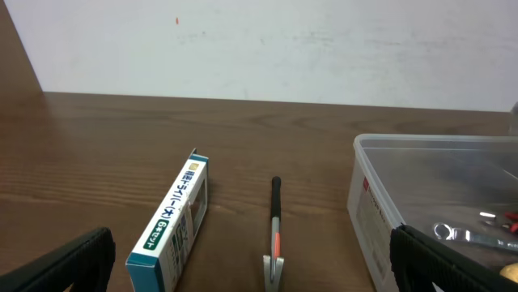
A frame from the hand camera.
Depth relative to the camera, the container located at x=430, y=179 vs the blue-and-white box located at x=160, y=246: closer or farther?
farther
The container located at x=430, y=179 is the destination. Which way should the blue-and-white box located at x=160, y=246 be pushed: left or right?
right
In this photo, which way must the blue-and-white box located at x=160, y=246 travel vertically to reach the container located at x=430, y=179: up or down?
up
